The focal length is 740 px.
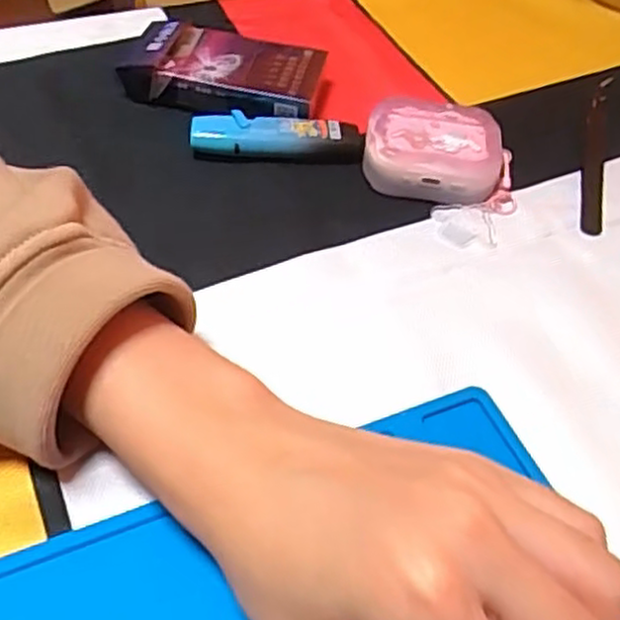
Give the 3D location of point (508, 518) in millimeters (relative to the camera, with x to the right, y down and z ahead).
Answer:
(50, 52, 193)

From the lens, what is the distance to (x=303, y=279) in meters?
0.322

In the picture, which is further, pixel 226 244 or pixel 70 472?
pixel 226 244

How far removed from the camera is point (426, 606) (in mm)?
169

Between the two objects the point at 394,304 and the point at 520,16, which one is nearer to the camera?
the point at 394,304

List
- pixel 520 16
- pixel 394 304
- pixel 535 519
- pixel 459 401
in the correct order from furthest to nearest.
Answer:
pixel 520 16 → pixel 394 304 → pixel 459 401 → pixel 535 519

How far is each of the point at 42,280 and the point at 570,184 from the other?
26.1 cm

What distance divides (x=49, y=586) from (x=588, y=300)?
23.5cm

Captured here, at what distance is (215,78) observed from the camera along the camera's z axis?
0.378 m

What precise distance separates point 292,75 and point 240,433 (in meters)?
0.229

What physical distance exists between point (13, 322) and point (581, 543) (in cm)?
17.1

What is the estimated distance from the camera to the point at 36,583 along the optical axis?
0.765 feet

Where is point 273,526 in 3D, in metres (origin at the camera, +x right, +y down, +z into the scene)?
(-0.010, 0.057, 0.204)

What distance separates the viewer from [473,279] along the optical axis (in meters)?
0.324

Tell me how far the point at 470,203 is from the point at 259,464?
18.5cm

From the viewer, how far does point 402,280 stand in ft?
1.060

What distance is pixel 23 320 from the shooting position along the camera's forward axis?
0.226 meters

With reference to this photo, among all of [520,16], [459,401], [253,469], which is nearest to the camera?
[253,469]

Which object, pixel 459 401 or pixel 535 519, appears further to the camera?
pixel 459 401

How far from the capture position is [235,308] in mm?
313

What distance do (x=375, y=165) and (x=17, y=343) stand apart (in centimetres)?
18.7

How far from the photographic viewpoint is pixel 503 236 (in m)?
0.342

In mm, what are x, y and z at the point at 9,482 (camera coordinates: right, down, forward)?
(-97, 55, 247)
